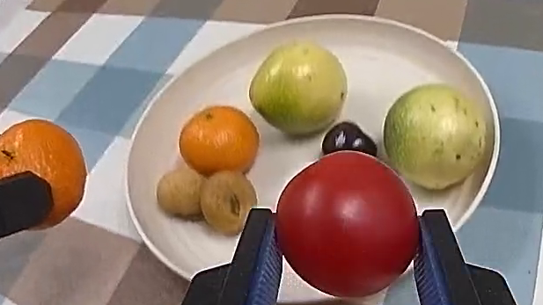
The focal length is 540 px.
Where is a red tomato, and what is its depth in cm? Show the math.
Position in the image: (347, 223)
Edges: (299, 171), (401, 273)
Apparent span = sqrt((401 - 299)**2 + (273 - 171)**2) = 144 px
True span ~ 3.3 cm
Distance = focal length * true span / apparent span = 540 * 3.3 / 144 = 12.4 cm
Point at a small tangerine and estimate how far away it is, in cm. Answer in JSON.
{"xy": [219, 140], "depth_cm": 29.3}
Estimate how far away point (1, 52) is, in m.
0.48
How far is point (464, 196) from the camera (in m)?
0.27
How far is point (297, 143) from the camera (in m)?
0.33
